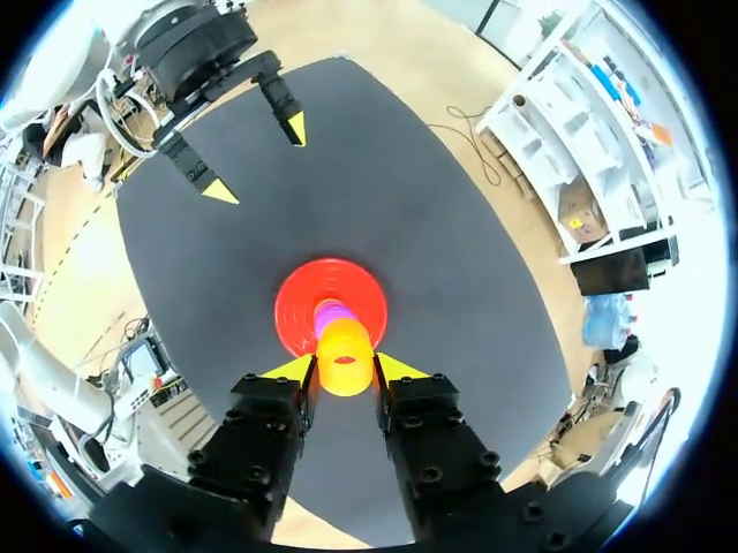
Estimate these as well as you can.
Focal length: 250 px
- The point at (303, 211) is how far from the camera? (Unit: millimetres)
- Looks like 385mm.
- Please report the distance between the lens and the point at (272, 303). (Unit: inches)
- Roughly 14.2in.
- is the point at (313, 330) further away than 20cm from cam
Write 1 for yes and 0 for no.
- 1
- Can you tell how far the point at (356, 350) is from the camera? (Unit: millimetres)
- Somewhere near 104mm.
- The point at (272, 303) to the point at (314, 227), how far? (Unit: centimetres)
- Looks like 13.7cm.
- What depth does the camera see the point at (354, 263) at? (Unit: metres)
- Around 0.385m.
